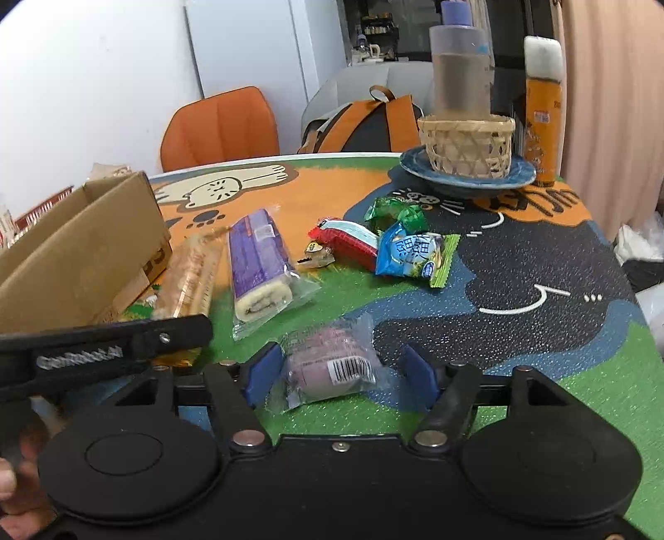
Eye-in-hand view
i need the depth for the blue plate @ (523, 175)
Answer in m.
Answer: About 0.286 meters.
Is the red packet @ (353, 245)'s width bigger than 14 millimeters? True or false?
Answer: True.
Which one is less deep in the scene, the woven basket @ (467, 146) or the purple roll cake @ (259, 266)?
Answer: The purple roll cake.
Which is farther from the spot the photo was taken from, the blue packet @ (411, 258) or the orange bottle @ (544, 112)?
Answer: The orange bottle.
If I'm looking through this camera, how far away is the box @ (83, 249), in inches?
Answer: About 7.2 inches.
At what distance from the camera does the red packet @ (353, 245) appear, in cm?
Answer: About 22.8 centimeters.
